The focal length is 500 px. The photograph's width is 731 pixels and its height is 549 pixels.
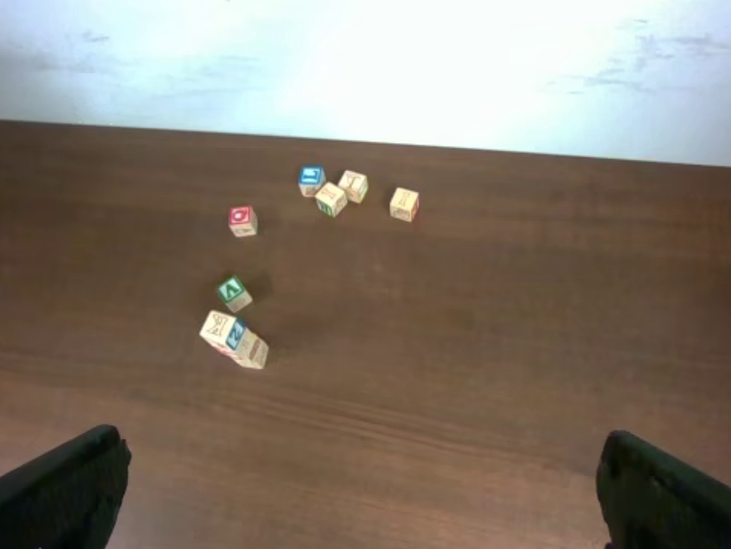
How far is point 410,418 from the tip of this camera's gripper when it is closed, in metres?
0.49

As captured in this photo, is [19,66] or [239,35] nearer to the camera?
[239,35]

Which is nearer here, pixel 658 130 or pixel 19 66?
pixel 658 130

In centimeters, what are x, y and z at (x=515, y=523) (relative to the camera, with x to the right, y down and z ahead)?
(15.4, 25.5, 50.6)

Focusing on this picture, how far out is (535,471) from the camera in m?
0.53

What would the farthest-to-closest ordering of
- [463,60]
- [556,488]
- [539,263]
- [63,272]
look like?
[63,272]
[539,263]
[463,60]
[556,488]

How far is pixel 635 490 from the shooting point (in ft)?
0.27

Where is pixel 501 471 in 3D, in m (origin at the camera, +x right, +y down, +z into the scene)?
(0.146, 0.211, 0.529)

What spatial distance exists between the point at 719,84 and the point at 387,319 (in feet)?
1.55

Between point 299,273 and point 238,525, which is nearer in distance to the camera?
point 238,525

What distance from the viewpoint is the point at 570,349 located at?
0.58 metres

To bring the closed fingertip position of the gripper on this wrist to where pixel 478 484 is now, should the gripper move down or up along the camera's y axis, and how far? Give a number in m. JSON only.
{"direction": "down", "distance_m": 0.188}

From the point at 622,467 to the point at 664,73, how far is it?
0.62 m

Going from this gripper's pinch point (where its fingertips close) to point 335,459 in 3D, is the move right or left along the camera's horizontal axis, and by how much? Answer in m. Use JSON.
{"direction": "left", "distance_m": 0.032}

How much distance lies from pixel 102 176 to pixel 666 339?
82.8 centimetres

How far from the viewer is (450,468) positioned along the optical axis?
0.54 meters

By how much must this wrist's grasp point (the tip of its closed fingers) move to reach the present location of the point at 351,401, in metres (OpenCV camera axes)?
(-0.016, 0.114, 0.484)

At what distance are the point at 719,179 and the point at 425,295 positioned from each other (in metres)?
0.43

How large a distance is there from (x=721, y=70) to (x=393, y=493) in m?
0.59

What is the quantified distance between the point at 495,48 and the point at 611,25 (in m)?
0.12

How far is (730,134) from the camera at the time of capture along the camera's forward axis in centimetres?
62.8

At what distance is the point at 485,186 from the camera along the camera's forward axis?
0.70 meters

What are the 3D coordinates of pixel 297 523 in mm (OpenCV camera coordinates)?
(-73, 266, 526)

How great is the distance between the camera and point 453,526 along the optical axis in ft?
1.67

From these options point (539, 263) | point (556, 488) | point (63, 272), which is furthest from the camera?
point (63, 272)

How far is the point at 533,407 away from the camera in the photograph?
55.5cm

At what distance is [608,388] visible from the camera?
557 millimetres
